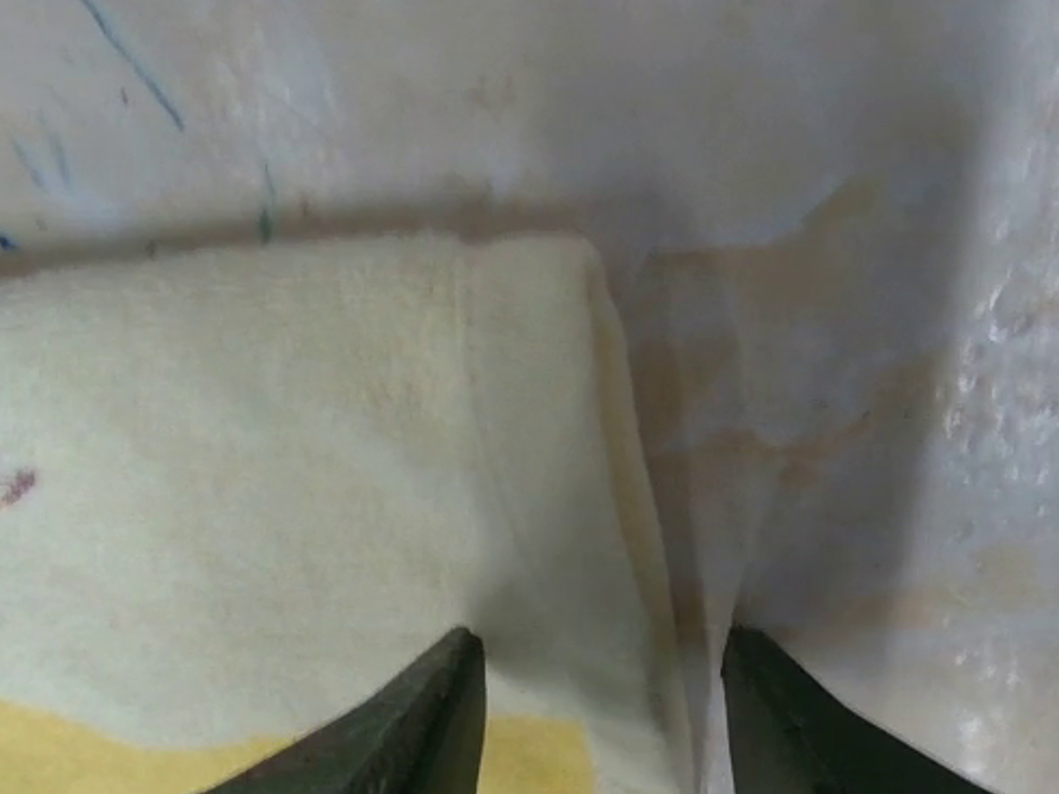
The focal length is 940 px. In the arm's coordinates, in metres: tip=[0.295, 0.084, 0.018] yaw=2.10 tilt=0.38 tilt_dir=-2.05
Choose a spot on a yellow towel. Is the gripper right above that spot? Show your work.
Yellow towel: at (274, 456)
Where the gripper would land: (610, 644)
Error right in the image: about -0.050 m
Error up in the image: about 0.031 m
Image right, in the arm's axes = (cos(yaw), sin(yaw)) = (cos(2.10), sin(2.10)) = (-0.505, 0.863)
Image up, in the arm's axes = (-sin(yaw), cos(yaw)) = (-0.863, -0.505)
Move = error right * image right + error up * image up = -0.050 * (-0.505, 0.863) + 0.031 * (-0.863, -0.505) = (-0.002, -0.059) m
Goal = tip + move = (0.295, 0.084) + (-0.002, -0.059) = (0.293, 0.025) m
Length of the move = sqrt((-0.002)^2 + (-0.059)^2) = 0.059 m
Lined up (within 0.02 m)? 0.059 >= 0.02, so no
